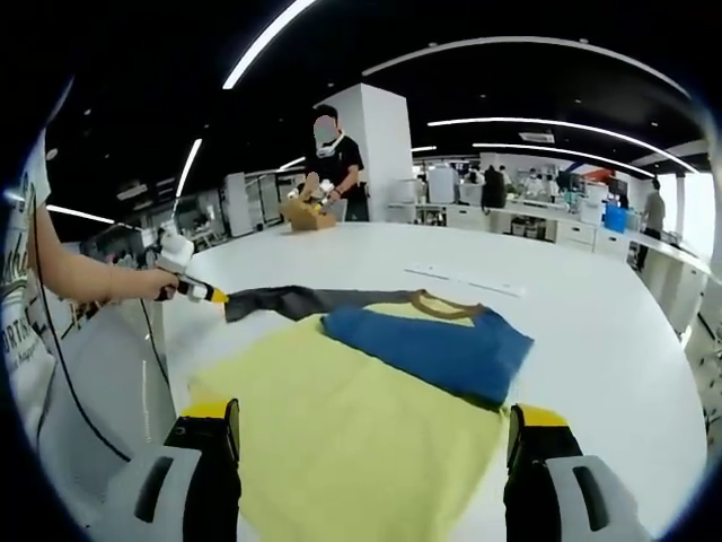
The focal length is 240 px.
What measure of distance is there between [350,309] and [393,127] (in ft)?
11.375

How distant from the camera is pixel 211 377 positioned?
0.904 ft

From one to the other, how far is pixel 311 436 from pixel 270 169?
6.379 m

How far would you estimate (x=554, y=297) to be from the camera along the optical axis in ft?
1.273

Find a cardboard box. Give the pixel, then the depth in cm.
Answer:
(302,210), 130.0 cm

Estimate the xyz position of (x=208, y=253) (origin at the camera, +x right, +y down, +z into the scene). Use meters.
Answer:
(-1.035, -0.243, 1.256)

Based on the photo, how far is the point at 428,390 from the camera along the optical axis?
240mm

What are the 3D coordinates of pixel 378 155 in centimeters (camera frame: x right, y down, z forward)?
(10.2, -180.0, 279.2)

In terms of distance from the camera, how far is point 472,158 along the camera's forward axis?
197.26 inches

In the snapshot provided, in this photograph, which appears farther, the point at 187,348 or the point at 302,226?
the point at 302,226

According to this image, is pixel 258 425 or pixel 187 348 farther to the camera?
pixel 187 348

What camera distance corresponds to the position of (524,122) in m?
3.535

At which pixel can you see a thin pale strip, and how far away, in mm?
[465, 279], 513 mm

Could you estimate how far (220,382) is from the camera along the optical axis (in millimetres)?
268

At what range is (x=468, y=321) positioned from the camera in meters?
0.354

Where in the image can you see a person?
(339, 164)

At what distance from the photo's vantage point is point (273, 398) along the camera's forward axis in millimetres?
247

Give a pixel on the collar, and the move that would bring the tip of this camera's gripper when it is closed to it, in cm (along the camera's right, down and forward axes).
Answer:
(434, 303), offset (10.5, -3.4, 29.7)

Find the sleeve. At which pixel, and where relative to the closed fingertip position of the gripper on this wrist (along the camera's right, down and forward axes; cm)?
[288, 300], offset (-18.3, -3.6, 35.0)

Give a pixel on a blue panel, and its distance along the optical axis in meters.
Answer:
(434,352), 0.292 meters

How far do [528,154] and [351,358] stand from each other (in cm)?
658.3

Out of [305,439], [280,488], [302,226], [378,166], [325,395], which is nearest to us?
[280,488]

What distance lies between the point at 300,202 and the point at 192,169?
16.639 feet
